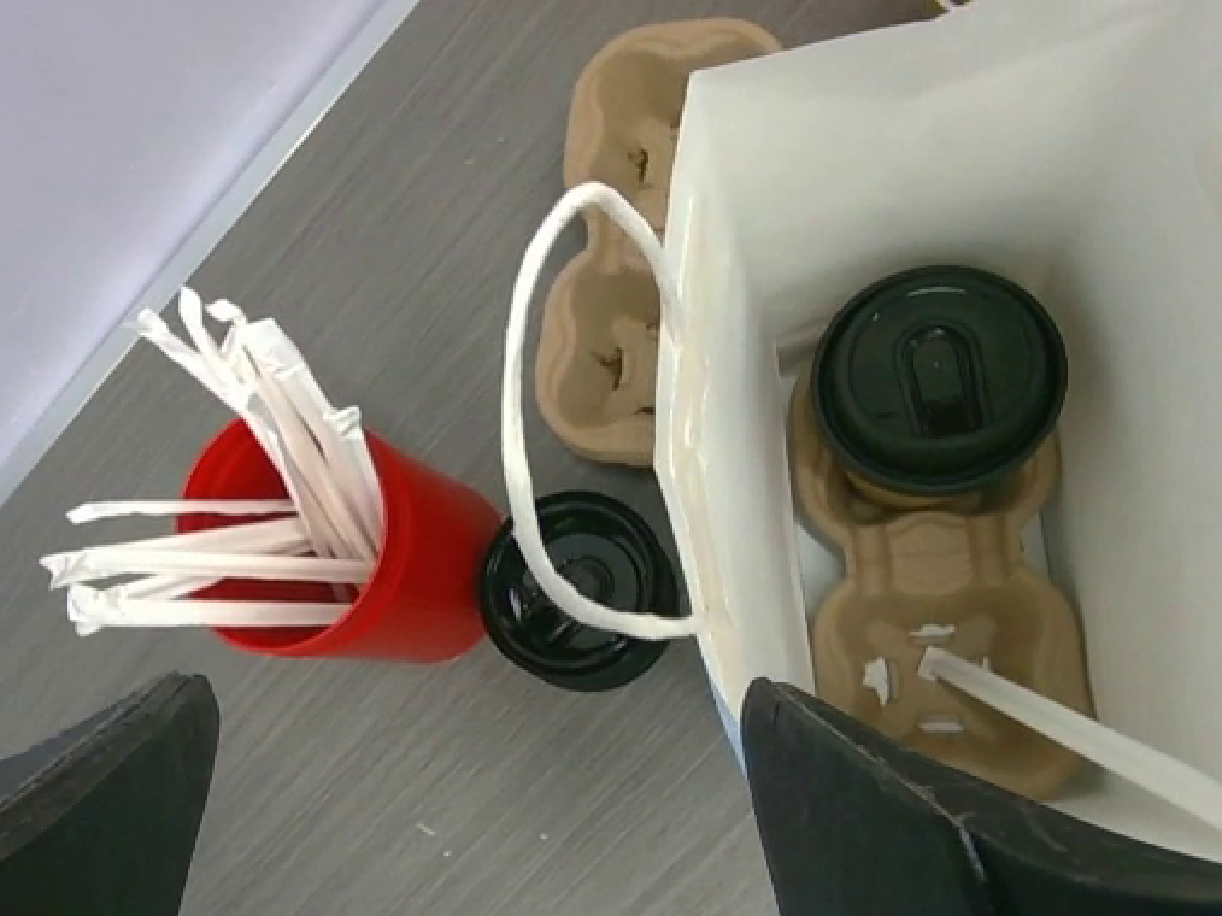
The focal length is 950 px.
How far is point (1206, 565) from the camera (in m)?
0.27
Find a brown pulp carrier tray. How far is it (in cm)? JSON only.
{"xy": [938, 574], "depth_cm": 40.7}
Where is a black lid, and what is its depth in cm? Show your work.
Position in the image: (938, 370)
Opposite edges: (940, 266), (940, 492)
Span in pixels = 492 − 266 = 226 px
Actual span ≈ 8.4 cm
Distance from the camera = focal length × actual span ÷ span in pixels = 950 × 8.4 ÷ 226 = 35.3 cm
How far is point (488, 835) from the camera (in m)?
0.51
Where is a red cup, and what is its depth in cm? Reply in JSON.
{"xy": [413, 611], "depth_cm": 41.9}
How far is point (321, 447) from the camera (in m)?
0.40
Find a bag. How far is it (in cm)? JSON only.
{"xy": [1066, 145], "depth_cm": 27.7}
